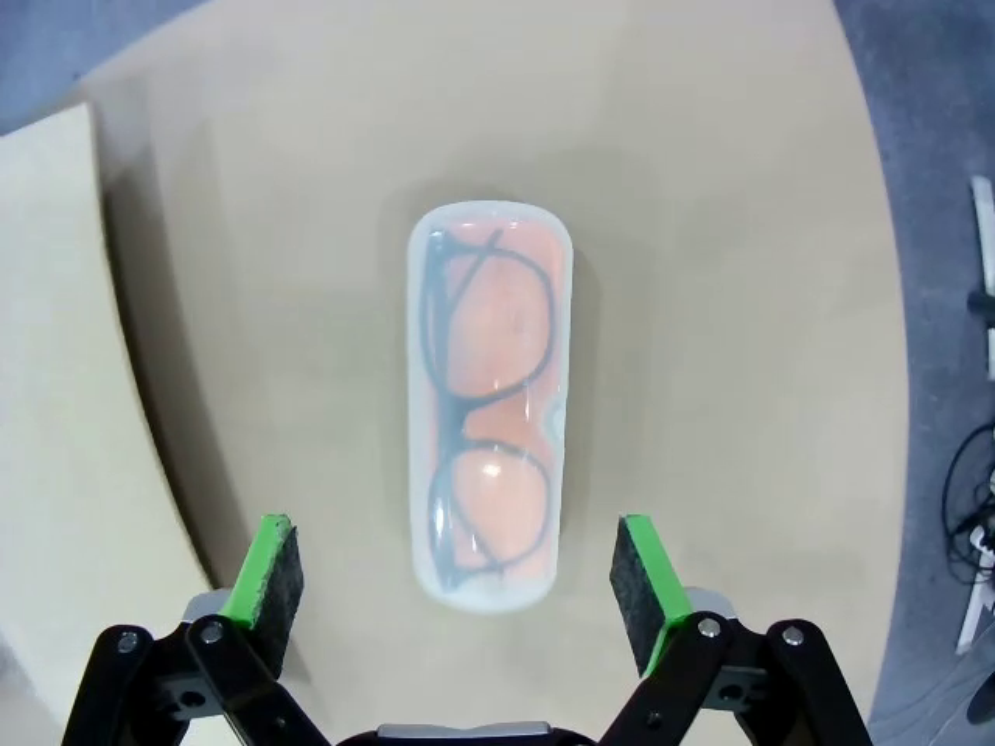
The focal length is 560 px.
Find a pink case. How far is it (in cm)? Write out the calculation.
Location: (490, 404)
Edge pixels: (408, 403), (567, 409)
Size in pixels = √((567 - 408)² + (409 - 403)²) = 159 px
Real size ≈ 6.7 cm
Distance = focal length · real size / size in pixels = 560 · 6.7 / 159 = 23.6 cm
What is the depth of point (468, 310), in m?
0.227
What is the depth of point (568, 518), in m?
0.244
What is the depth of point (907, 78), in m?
0.886
